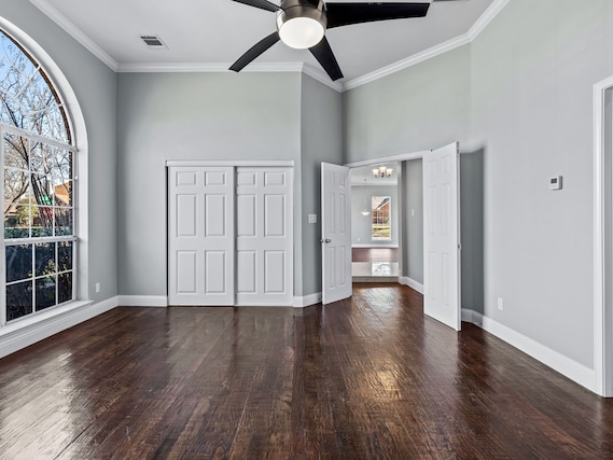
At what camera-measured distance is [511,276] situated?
12.2 ft

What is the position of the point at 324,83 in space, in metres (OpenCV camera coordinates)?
(0.28, -2.24, 5.71)

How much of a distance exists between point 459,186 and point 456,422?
276cm

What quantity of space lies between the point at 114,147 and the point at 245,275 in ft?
8.53

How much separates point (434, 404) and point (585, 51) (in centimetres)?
270

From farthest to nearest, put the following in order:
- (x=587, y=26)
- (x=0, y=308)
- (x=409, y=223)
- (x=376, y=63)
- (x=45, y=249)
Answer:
(x=409, y=223), (x=376, y=63), (x=45, y=249), (x=0, y=308), (x=587, y=26)

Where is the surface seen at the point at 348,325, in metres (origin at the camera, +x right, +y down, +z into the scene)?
(0.49, 1.12, 4.34)

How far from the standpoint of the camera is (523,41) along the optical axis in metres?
3.43

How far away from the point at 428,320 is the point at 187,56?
4.68 metres

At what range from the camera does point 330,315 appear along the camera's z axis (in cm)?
486

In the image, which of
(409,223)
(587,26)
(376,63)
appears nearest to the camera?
(587,26)

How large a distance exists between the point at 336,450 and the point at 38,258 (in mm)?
3810

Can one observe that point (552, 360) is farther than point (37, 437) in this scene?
Yes

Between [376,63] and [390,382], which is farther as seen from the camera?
[376,63]

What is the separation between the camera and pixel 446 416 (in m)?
2.27

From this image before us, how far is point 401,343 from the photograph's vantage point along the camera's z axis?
371cm

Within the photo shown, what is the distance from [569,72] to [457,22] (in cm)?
174

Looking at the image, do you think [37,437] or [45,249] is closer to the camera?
[37,437]

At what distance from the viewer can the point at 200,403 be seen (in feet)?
8.05

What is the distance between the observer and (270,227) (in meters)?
5.42

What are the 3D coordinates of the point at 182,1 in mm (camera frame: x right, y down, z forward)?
(-1256, -2315, 3774)

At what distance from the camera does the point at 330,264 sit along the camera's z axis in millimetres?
5572

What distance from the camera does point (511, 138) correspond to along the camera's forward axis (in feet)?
12.0
